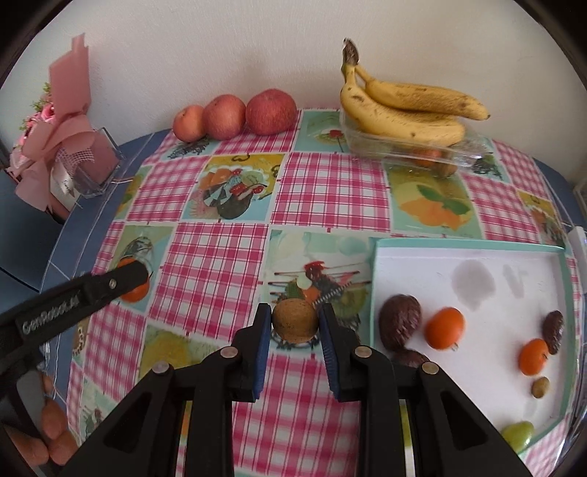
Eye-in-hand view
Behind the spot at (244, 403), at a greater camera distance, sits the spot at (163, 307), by 5 cm.
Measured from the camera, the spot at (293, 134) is 31 cm away.
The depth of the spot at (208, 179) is 28 cm.
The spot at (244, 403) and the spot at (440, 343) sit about 17 cm from each other.
